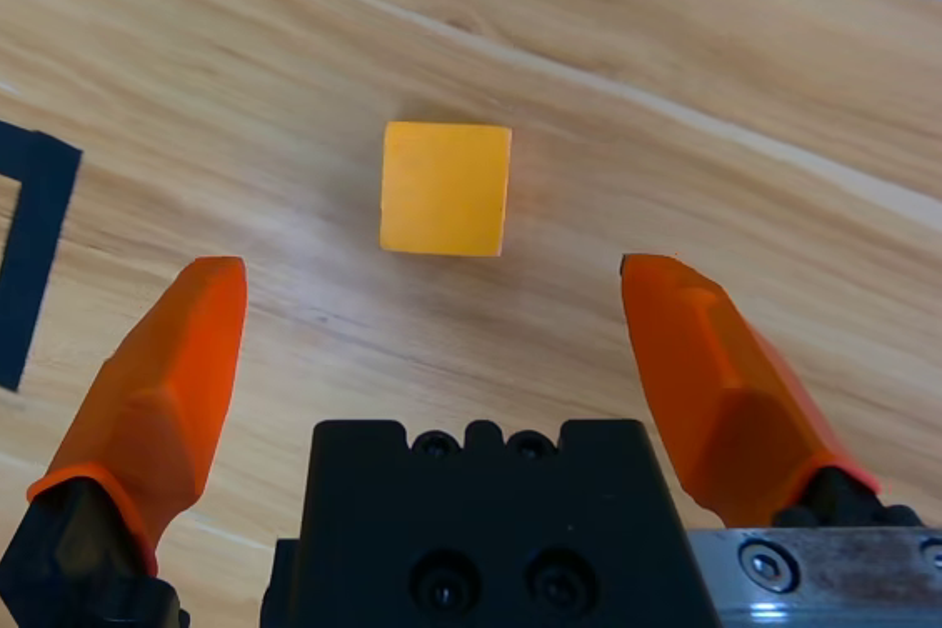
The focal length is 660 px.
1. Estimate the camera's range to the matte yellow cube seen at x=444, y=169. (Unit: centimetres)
Estimated at 19.9 cm.
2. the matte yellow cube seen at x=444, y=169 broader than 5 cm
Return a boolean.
false
